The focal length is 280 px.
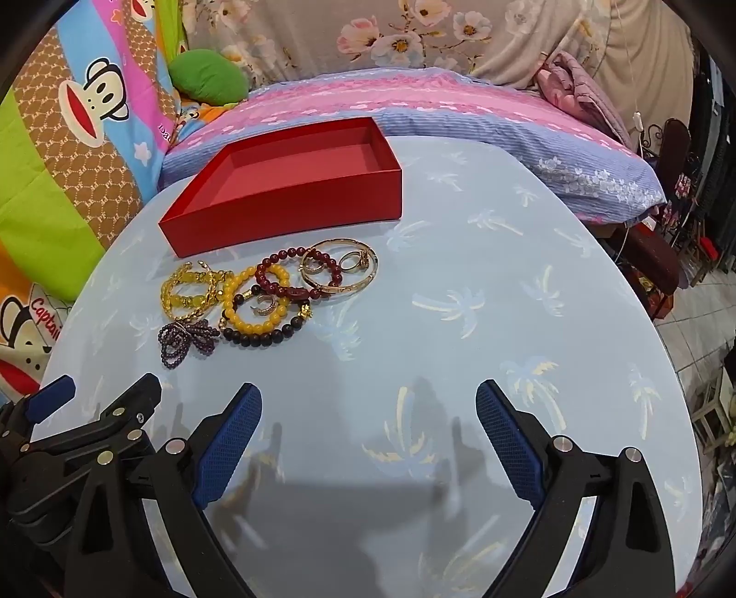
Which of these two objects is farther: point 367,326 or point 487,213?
point 487,213

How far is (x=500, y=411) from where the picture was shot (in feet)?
0.296

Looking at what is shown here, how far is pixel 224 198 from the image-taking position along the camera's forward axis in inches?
12.92

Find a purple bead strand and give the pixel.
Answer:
(184, 341)

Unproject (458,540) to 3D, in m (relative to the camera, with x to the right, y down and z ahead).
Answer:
(0.044, 0.114, 0.101)

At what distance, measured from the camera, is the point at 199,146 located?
44.8 centimetres

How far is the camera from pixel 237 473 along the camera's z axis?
5.08 inches

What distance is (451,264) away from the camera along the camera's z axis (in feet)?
0.711

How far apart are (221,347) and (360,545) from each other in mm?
156

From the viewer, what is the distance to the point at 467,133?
0.437 m

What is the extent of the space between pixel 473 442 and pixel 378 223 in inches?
7.91

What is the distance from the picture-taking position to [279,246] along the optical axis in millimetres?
247

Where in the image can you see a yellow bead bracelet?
(255, 301)

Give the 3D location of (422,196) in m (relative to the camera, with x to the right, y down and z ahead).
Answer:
(0.057, -0.121, 0.285)

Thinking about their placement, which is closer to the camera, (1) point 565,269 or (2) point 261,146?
(1) point 565,269

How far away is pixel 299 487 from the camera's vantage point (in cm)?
12.5

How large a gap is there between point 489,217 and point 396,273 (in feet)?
0.402

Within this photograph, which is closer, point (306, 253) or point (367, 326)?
point (367, 326)

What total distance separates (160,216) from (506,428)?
0.486 meters
